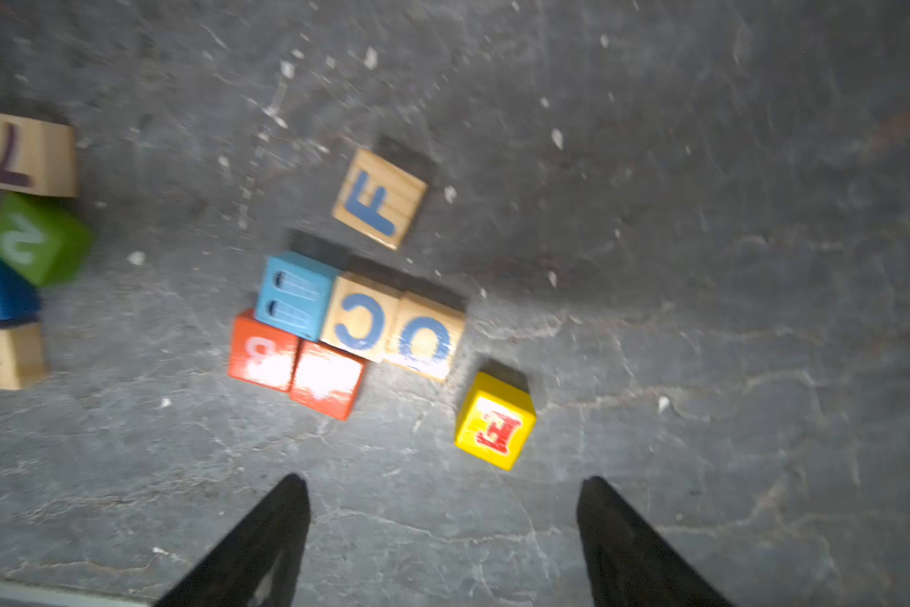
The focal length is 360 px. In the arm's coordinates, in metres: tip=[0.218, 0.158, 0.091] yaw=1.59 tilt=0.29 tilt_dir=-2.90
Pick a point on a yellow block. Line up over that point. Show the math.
Yellow block: pixel (497, 411)
Going straight down, the gripper lands at: (462, 364)
Error right in the image: about 0.017 m
Error up in the image: about -0.012 m
Image right, in the arm's axes = (cos(yaw), sin(yaw)) = (cos(1.59), sin(1.59)) = (-0.019, 1.000)
Image up, in the arm's axes = (-sin(yaw), cos(yaw)) = (-1.000, -0.019)
Move = error right * image right + error up * image up = 0.017 * (-0.019, 1.000) + (-0.012) * (-1.000, -0.019) = (0.012, 0.017) m
New position = tip + move = (0.218, 0.158) + (0.012, 0.017) = (0.230, 0.175) m
Length of the move = sqrt(0.012^2 + 0.017^2) = 0.021 m
Lined up before the move (within 0.02 m)? 0.021 >= 0.02, so no
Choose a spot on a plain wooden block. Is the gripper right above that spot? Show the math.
Plain wooden block: pixel (365, 302)
Going straight down, the gripper lands at: (462, 364)
Error right in the image: about -0.042 m
Error up in the image: about 0.032 m
Image right, in the arm's axes = (cos(yaw), sin(yaw)) = (cos(1.59), sin(1.59)) = (-0.019, 1.000)
Image up, in the arm's axes = (-sin(yaw), cos(yaw)) = (-1.000, -0.019)
Move = error right * image right + error up * image up = -0.042 * (-0.019, 1.000) + 0.032 * (-1.000, -0.019) = (-0.031, -0.043) m
New position = tip + move = (0.218, 0.158) + (-0.031, -0.043) = (0.187, 0.115) m
Length of the move = sqrt((-0.031)^2 + (-0.043)^2) = 0.053 m
Lined up (within 0.02 m)? 0.053 >= 0.02, so no
